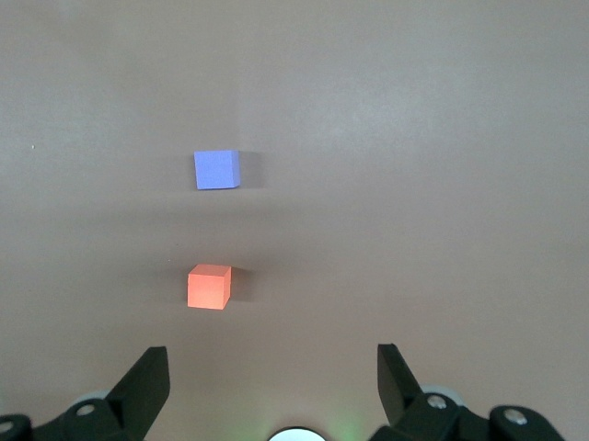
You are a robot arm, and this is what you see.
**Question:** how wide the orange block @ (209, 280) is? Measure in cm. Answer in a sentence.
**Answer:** The breadth of the orange block @ (209, 280) is about 7.0 cm.

